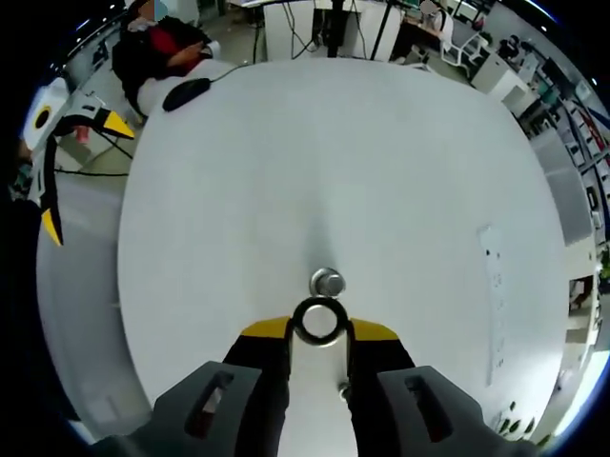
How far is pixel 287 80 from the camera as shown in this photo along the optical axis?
0.298m

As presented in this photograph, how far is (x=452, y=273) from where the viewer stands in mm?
222

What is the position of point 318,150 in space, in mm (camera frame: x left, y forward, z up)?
(-9, 256, 110)

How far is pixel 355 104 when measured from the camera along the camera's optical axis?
28.6 cm

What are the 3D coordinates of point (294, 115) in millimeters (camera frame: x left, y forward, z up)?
(26, 272, 179)

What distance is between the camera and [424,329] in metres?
0.203

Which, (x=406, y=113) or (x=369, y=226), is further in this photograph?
(x=406, y=113)

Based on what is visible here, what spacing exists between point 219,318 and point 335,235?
16.3 centimetres

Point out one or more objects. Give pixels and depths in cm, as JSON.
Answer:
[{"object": "washer", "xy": [319, 321], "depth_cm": 20.3}, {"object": "large bolt", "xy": [326, 282], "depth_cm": 15.2}]

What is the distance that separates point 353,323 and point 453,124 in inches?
17.11

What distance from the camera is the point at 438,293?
0.705 ft

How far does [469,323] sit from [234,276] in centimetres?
32.4

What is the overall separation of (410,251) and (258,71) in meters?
0.427

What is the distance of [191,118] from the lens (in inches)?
10.58

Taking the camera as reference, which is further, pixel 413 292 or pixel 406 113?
pixel 406 113

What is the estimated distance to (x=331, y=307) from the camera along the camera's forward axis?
4.73 inches

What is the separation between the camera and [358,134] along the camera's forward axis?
267 mm

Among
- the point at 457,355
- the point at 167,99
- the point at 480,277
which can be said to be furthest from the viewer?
the point at 167,99
